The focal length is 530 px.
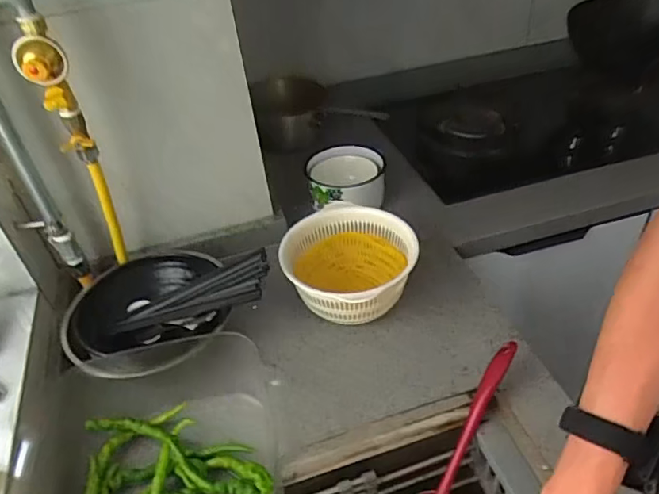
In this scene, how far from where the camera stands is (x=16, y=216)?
72.3cm

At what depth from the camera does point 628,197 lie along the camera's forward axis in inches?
38.16

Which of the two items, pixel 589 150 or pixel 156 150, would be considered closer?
pixel 156 150

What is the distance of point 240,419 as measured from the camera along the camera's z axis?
0.655 metres

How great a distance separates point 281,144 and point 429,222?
1.314ft

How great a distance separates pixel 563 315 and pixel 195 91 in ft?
2.420

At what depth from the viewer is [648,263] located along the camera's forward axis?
1.357ft

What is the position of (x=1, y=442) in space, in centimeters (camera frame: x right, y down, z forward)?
(-34.4, 20.5, 56.9)

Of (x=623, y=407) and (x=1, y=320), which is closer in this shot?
(x=623, y=407)

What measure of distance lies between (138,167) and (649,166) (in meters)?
0.941

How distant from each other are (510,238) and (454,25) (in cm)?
71.5

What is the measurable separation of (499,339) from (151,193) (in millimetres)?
564

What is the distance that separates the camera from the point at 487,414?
65.6cm

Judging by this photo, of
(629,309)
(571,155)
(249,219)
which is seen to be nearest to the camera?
(629,309)

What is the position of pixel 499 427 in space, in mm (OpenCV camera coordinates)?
(207, 221, 640)

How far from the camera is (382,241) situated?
0.813m

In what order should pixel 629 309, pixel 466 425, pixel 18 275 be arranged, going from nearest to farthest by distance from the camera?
pixel 629 309, pixel 466 425, pixel 18 275

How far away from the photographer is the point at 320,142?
1.173m

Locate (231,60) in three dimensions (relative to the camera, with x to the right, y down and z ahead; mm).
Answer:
(-131, -251, 734)

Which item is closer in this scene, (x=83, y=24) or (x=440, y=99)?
(x=83, y=24)

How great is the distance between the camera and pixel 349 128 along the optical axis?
115.1 centimetres

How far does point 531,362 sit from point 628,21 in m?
1.036

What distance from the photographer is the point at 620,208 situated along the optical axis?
3.198 ft
